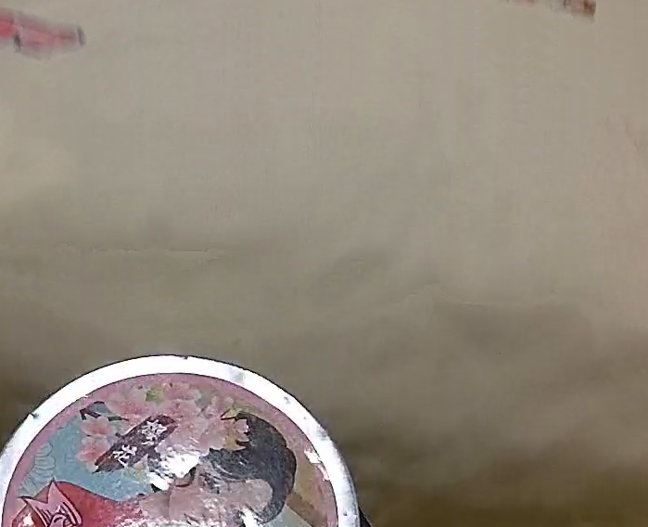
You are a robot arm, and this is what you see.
(1) From the camera's point of view, which is nearer: the spot at pixel 31,460 or the spot at pixel 624,423?
Solution: the spot at pixel 31,460
(2) How far into the scene is the spot at pixel 183,260, counting from the camera? Answer in m.
Solution: about 0.147 meters
(3) Is the spot at pixel 488,462 less than 0.07 meters from the camera? Answer yes or no.
Solution: no
